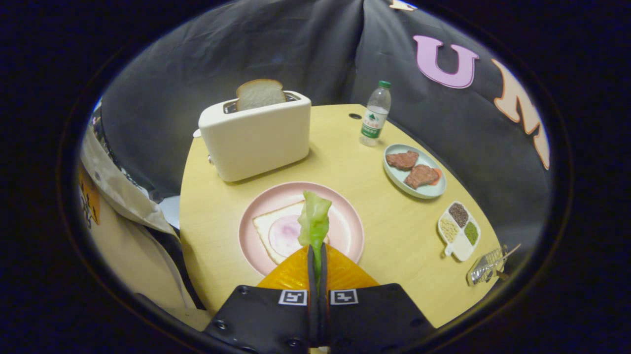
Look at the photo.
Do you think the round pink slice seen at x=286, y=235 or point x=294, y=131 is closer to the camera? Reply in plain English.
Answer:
The nearer one is the round pink slice seen at x=286, y=235.
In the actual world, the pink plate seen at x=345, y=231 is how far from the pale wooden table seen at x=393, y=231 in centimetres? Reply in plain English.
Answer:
It comes to 10.8 centimetres.
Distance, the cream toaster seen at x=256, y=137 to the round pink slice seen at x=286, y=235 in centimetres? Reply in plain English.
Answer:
They're about 19.1 centimetres apart.
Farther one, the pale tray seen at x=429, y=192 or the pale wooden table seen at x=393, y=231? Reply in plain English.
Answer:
I'd go with the pale tray.
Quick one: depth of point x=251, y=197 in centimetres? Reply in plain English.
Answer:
30.1 centimetres or so.
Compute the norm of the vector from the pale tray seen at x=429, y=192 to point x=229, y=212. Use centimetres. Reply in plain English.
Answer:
That's roughly 45.2 centimetres.
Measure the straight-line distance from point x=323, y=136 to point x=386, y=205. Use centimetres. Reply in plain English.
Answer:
My estimate is 29.1 centimetres.
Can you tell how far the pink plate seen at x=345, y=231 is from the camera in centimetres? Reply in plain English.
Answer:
Its depth is about 25.9 centimetres.
